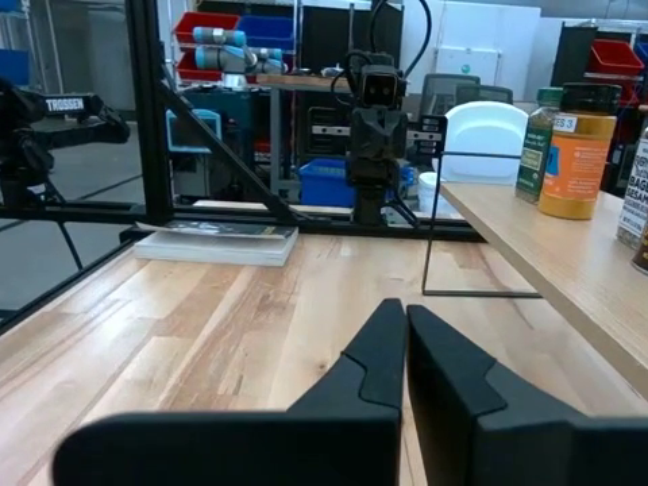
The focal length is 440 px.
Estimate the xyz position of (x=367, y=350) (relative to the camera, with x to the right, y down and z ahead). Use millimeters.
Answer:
(8, 19, 76)

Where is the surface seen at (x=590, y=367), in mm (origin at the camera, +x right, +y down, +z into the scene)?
(261, 122, 402)

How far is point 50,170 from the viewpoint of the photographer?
81.9 cm

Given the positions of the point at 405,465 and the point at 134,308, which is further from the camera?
the point at 134,308

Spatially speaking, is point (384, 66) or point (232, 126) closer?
point (384, 66)

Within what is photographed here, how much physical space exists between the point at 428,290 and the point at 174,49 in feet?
12.102

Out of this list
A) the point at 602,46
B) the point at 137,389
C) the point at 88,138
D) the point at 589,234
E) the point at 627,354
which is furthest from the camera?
the point at 602,46

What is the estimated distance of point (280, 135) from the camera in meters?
2.786

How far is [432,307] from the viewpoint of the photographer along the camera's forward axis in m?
0.519

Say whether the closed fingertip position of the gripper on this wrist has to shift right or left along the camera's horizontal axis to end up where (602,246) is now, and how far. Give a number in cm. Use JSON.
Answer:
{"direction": "right", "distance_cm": 18.0}

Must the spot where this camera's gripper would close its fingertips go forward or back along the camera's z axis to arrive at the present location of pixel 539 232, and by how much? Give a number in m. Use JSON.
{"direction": "forward", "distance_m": 0.212}

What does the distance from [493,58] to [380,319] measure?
181.86 inches

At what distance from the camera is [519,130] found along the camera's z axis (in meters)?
1.752

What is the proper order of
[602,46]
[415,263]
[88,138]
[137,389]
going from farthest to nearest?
[602,46]
[88,138]
[415,263]
[137,389]

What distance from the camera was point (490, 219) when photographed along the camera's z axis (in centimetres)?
35.3

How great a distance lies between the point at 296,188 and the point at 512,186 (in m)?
2.388

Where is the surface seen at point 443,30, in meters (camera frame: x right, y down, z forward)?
(1.131, -2.007, 4.040)

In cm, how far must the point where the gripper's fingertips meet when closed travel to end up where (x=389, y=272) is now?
51.1

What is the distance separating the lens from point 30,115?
73.3cm

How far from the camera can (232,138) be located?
2599 mm

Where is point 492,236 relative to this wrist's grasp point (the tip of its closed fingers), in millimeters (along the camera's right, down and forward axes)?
(108, -25, 215)

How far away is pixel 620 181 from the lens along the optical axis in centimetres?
410.0

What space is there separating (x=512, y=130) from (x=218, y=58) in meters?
1.674

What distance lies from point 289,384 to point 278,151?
100.13 inches

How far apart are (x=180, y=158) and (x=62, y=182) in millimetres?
1923

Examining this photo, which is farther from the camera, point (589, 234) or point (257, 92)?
point (257, 92)

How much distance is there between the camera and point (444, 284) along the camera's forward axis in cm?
57.6
